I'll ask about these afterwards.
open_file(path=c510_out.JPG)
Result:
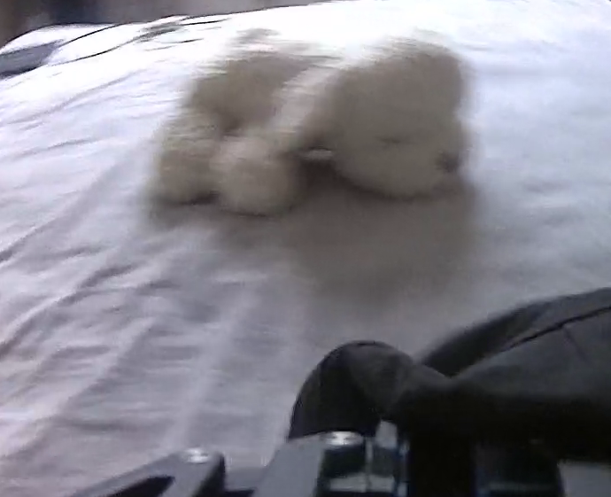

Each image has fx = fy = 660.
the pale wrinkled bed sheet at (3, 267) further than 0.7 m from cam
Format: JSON {"result": false}
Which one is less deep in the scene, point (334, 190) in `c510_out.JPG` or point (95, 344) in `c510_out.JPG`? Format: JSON {"result": "point (95, 344) in `c510_out.JPG`"}
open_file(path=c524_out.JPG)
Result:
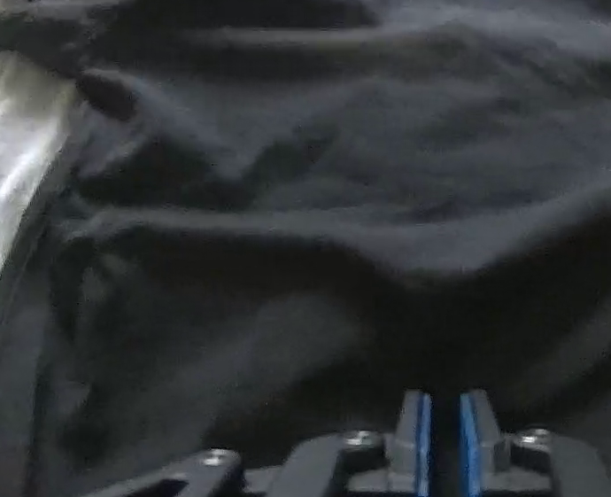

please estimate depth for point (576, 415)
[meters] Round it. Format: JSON {"result_m": 0.15}
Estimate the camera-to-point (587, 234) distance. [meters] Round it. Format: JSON {"result_m": 0.18}
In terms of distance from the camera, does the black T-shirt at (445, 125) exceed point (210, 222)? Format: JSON {"result": true}
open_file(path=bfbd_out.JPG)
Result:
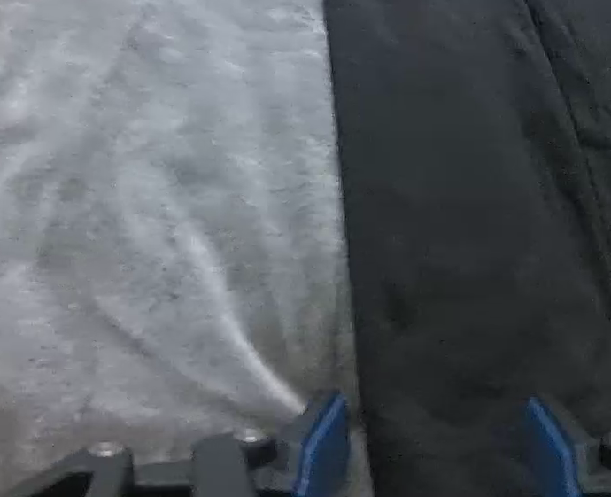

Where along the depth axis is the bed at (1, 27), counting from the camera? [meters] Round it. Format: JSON {"result_m": 0.16}
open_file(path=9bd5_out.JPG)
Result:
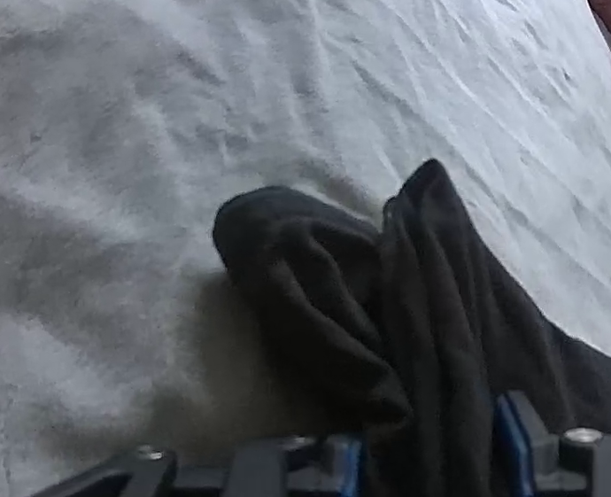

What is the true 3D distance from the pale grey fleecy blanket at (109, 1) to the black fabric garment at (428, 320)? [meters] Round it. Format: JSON {"result_m": 0.11}
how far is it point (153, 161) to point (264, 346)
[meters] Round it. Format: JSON {"result_m": 0.05}
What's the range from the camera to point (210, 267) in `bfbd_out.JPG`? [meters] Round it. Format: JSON {"result_m": 0.16}
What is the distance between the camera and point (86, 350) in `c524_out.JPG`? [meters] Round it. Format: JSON {"result_m": 0.17}
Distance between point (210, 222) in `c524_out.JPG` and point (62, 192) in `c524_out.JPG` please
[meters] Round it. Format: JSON {"result_m": 0.05}
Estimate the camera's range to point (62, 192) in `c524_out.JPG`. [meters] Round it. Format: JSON {"result_m": 0.19}
